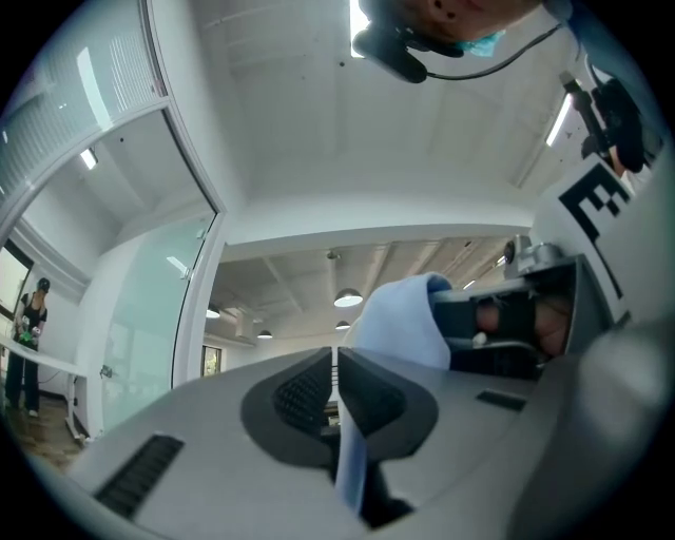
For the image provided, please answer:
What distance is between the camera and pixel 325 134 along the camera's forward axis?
170.3cm

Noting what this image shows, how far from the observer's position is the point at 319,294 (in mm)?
5099

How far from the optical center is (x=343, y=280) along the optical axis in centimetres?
478.2

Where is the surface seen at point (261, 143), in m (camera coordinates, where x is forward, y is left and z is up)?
(1.617, 0.995, 1.617)

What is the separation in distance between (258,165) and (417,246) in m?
3.98

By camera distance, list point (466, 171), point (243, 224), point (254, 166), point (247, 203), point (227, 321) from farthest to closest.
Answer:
1. point (227, 321)
2. point (466, 171)
3. point (254, 166)
4. point (247, 203)
5. point (243, 224)

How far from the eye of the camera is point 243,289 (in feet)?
12.92

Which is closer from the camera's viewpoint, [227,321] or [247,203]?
[247,203]

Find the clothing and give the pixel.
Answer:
[348,465]

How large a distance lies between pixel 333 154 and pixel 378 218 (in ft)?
4.65

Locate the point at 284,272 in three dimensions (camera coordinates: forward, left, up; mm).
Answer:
(3878, 1360, -85)

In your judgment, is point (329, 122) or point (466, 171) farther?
point (466, 171)

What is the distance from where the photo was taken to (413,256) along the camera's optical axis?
4385mm

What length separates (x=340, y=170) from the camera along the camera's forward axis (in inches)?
69.19

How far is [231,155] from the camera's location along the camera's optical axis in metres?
1.12

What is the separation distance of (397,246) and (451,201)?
247.7 cm

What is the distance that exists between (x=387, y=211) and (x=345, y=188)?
533 millimetres

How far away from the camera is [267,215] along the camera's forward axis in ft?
4.31
